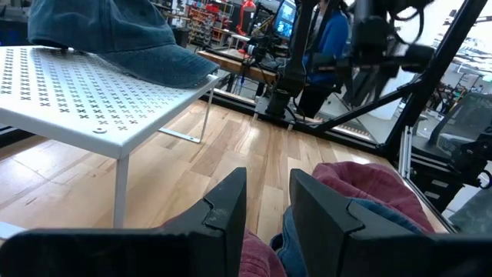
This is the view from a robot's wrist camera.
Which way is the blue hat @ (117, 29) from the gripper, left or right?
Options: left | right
left

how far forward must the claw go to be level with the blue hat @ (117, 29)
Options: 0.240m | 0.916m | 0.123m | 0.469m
0.240m

